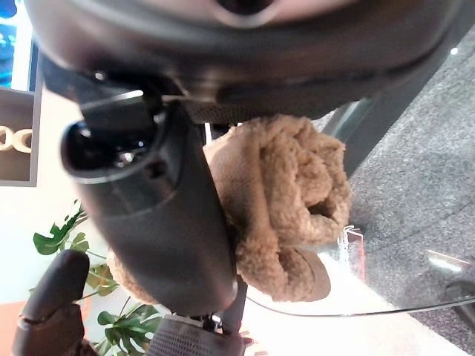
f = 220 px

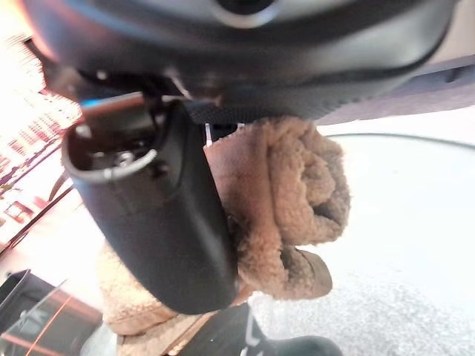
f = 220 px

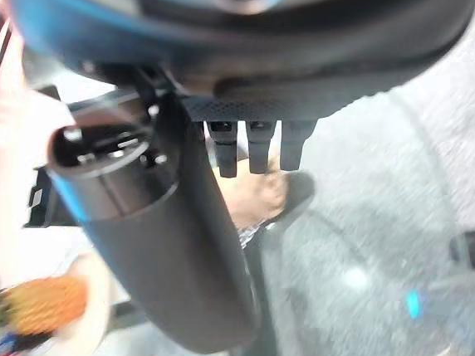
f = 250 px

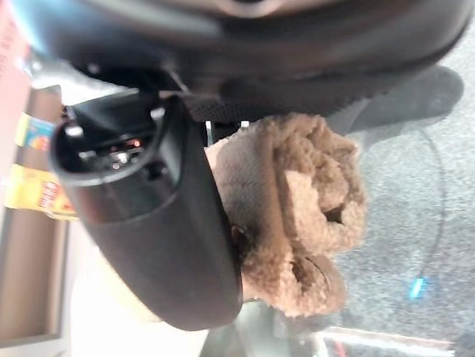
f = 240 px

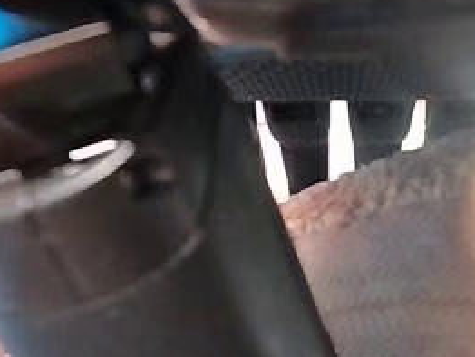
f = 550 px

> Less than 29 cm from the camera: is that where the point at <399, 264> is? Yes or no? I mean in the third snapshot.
No.
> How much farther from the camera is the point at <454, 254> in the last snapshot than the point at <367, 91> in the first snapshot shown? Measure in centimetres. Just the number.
2.4
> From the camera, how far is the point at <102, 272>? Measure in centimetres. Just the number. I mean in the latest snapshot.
5.6
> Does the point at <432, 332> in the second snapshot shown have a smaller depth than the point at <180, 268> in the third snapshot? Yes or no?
No.
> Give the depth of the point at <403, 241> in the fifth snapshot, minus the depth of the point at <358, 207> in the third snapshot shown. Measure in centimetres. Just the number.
-49.7
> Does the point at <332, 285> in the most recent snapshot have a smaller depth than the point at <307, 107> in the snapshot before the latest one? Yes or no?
No.
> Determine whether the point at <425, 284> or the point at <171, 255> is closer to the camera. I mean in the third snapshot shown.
point at <171, 255>
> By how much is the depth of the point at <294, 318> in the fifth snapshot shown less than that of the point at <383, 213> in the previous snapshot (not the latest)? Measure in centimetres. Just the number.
44.2
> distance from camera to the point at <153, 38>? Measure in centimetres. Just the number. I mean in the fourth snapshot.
4.5
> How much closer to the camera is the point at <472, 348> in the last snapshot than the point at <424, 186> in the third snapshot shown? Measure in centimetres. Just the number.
45.4
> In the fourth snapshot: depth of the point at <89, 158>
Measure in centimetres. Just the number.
5.7
